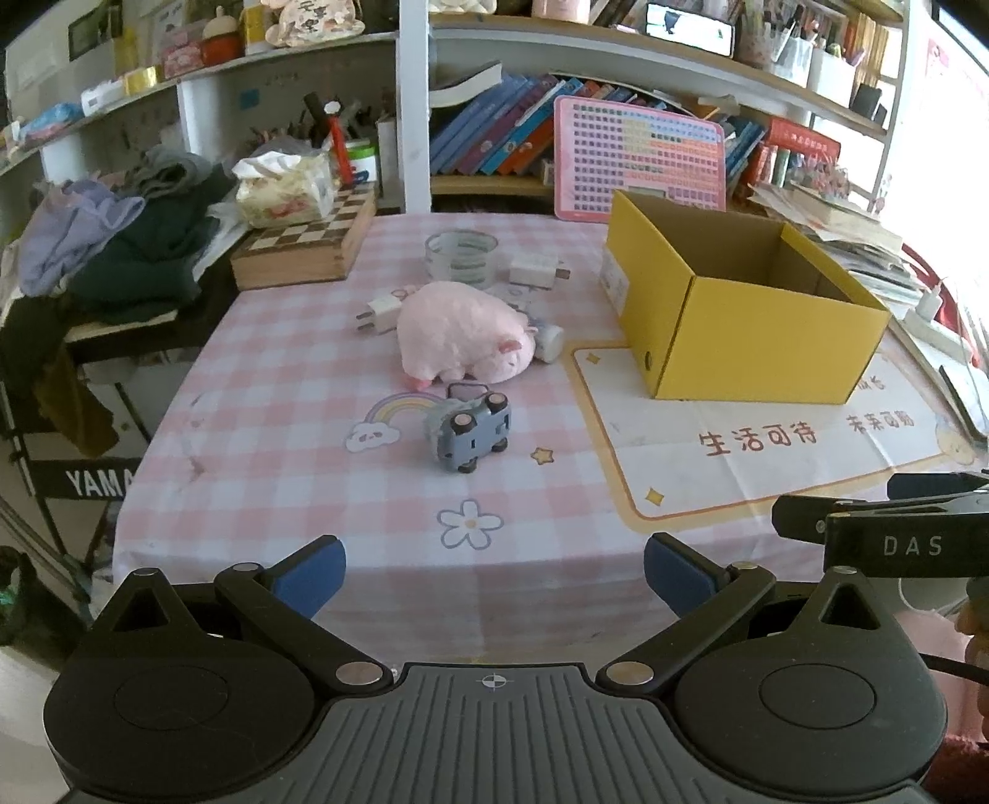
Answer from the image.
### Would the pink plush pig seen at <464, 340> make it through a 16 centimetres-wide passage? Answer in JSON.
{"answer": true}

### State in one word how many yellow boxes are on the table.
One

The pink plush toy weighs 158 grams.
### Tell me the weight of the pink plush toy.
The pink plush toy weighs 158 grams.

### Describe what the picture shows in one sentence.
A black gripper faces a table with a pink and white checked cloth, holding a pink plush toy, a toy car, white plugs and an open yellow box, with bookshelves behind.

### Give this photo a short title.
Gripper facing a cluttered table

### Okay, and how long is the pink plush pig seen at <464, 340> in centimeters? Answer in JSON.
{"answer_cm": 10.3}

